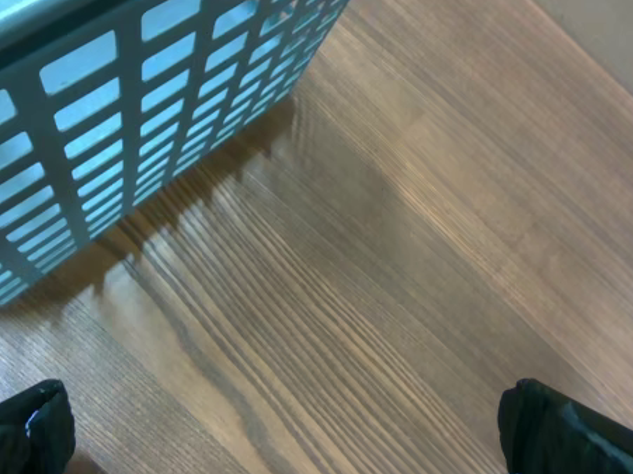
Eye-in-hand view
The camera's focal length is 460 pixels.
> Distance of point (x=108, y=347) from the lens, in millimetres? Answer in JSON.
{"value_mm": 320}
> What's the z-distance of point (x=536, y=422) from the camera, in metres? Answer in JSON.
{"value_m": 0.089}
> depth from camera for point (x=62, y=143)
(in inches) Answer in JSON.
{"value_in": 6.6}
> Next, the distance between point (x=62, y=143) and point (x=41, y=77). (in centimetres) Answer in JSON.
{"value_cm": 4.6}
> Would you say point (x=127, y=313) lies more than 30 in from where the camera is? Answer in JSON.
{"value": false}
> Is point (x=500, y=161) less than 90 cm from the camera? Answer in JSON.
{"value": true}
